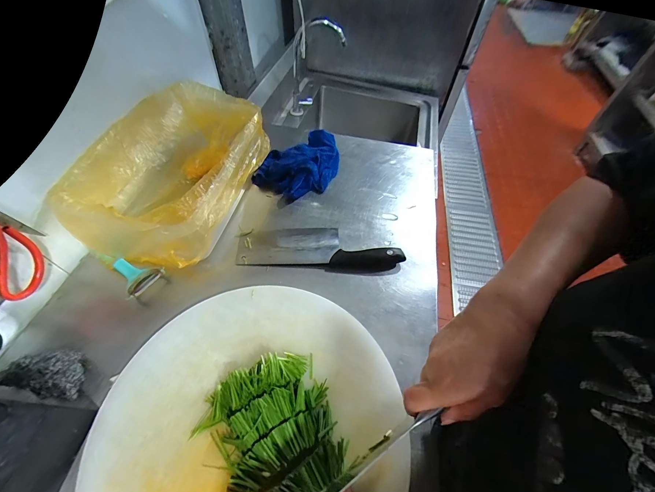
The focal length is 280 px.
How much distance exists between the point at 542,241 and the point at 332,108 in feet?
3.619

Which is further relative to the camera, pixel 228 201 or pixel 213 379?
pixel 228 201

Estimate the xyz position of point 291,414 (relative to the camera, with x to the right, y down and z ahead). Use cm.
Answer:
(-4.1, 19.4, 32.7)

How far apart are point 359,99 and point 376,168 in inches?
24.62

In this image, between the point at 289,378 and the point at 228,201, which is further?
the point at 228,201

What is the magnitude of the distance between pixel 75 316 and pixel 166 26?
0.592 meters

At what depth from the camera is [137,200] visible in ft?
1.770

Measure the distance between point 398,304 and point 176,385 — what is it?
1.096 ft

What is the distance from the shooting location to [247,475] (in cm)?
30.6

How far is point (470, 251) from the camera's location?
1738 mm

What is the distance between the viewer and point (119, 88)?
1.804 ft

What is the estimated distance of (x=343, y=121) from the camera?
48.69 inches

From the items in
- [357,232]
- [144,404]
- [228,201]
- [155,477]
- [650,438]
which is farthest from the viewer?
[357,232]

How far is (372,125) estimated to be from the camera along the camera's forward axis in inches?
46.23

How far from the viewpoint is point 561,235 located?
0.253 m

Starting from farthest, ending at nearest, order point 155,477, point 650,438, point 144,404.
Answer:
point 144,404, point 155,477, point 650,438

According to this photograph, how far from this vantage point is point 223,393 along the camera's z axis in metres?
0.350

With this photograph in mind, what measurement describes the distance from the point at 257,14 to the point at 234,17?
352mm

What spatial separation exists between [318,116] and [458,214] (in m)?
1.242

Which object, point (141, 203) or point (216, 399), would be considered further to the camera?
point (141, 203)

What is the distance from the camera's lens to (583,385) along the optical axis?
182 mm

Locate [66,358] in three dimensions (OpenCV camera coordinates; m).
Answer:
(-0.333, 0.144, 0.364)

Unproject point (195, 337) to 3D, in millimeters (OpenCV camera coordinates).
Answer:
(-186, 129, 401)
